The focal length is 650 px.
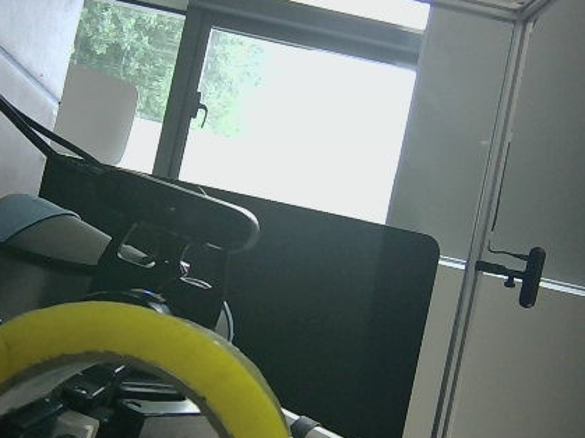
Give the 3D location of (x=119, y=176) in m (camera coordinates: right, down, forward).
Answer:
(-0.099, -0.025, 0.368)

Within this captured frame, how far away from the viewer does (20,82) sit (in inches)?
42.89

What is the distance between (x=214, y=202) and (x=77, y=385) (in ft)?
0.50

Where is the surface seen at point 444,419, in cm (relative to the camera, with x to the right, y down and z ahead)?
(30.5, 40.4, 132.4)

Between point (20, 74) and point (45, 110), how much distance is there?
0.17 m

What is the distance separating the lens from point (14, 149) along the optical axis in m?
1.13

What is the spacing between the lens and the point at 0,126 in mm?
1044

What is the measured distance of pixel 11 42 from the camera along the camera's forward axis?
1021 mm

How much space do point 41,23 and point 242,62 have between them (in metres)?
1.63

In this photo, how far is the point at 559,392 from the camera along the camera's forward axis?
2520 mm

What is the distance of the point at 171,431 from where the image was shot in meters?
0.24

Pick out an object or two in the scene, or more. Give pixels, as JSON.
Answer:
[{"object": "roll", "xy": [98, 345]}]

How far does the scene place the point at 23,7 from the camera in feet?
3.41

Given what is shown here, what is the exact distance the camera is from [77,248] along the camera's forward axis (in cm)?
46.7
